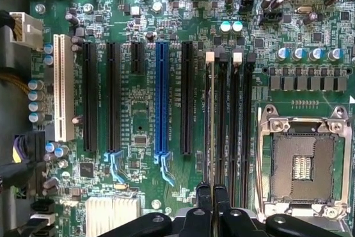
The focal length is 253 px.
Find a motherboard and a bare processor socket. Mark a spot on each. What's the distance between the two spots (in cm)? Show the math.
Motherboard: at (139, 102), depth ~ 21.1 cm
Bare processor socket: at (302, 162), depth ~ 20.4 cm
Difference across the image ~ 14.3 cm
Depth difference = 21.1 - 20.4 = 0.7 cm
Straight-line distance = sqrt(difference across the image**2 + depth difference**2) = sqrt(14.3**2 + 0.7**2) = 14.3 cm
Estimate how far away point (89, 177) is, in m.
0.217
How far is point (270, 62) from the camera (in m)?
0.202
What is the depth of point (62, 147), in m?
0.212
